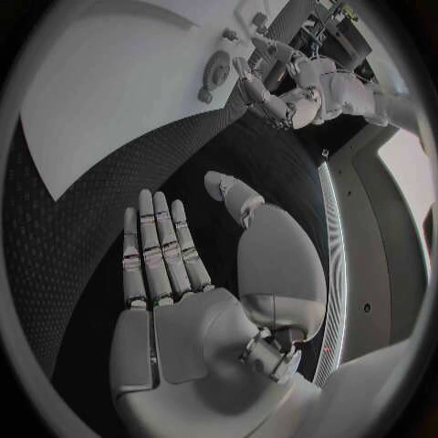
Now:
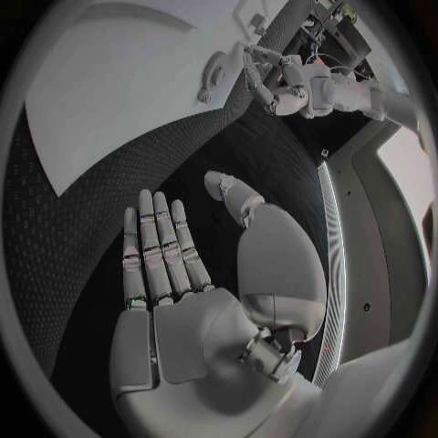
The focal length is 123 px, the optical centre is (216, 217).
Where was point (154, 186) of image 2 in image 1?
[154, 187]
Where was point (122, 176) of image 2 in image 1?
[121, 178]
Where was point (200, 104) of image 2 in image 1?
[201, 104]
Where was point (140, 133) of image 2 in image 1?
[139, 134]
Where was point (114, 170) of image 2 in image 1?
[113, 172]
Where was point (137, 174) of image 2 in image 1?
[136, 176]
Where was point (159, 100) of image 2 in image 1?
[158, 101]
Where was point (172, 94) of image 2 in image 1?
[171, 94]
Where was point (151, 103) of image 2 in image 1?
[151, 103]
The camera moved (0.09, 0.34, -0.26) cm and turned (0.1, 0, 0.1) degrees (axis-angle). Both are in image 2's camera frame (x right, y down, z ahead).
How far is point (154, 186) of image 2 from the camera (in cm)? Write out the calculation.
Same point in image 1: (154, 187)
Lens distortion: too large to triangulate
Depth ≈ 25.7 cm
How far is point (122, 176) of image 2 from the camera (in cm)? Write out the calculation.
Same point in image 1: (121, 178)
Lens distortion: too large to triangulate
Depth ≈ 14.3 cm
